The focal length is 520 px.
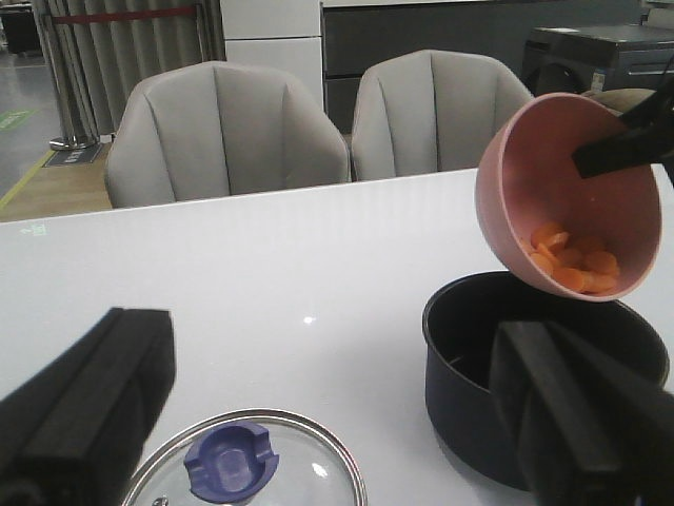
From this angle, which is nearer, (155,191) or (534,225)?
(534,225)

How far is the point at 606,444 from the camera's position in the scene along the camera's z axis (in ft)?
0.258

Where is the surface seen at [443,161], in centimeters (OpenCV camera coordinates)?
(25.5, -16.7, 124.7)

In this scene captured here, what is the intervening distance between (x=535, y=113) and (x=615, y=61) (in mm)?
1771

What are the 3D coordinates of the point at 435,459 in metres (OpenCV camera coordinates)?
(0.075, 0.173, 0.399)

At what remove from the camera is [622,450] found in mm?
77

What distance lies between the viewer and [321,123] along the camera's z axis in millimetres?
1089

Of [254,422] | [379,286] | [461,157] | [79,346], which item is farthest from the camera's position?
[461,157]

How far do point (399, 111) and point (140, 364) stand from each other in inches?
45.09

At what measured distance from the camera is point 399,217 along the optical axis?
2.579 feet

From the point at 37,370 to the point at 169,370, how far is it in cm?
48.8

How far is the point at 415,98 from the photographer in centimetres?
119.8

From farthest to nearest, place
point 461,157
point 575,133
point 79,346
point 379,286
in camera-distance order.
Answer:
point 461,157 → point 379,286 → point 575,133 → point 79,346

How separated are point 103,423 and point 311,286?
0.552m

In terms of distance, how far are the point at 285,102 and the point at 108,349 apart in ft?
3.479

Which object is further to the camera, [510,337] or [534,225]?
[534,225]

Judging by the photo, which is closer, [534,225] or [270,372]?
[534,225]

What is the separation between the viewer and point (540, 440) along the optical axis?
0.089 metres

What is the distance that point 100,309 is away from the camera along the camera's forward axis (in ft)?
1.950

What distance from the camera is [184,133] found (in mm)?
1075

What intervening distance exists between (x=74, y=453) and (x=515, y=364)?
2.94 inches

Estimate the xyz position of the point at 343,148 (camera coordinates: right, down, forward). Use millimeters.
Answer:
(13, -174, 1079)

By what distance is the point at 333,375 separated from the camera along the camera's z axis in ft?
1.586
